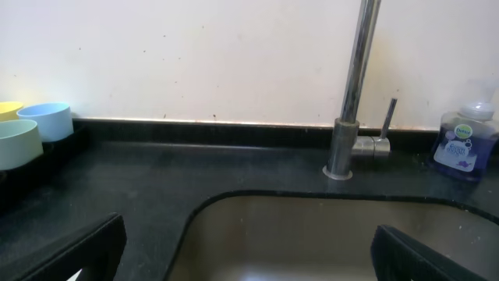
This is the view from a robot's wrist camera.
fingertips → the tap located at column 355, row 94 (inches): 12.9
